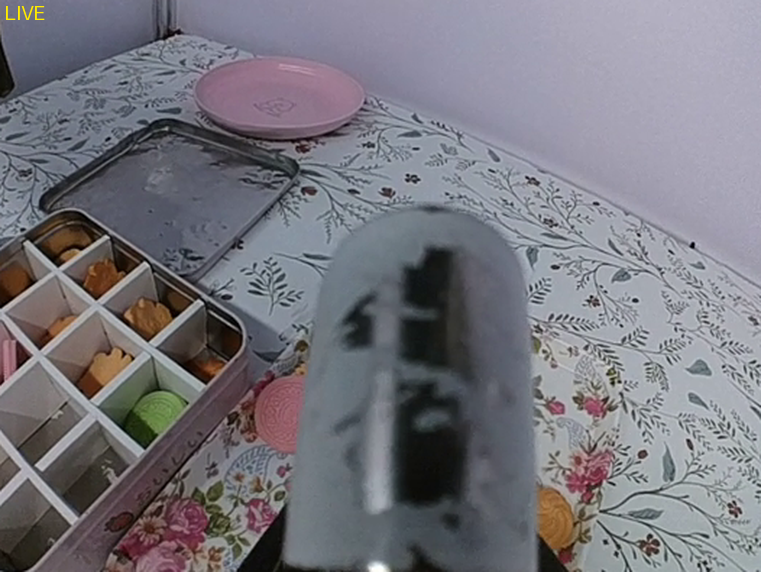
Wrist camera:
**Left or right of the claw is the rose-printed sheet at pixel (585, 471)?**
right

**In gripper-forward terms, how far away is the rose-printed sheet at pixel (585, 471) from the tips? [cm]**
13.5

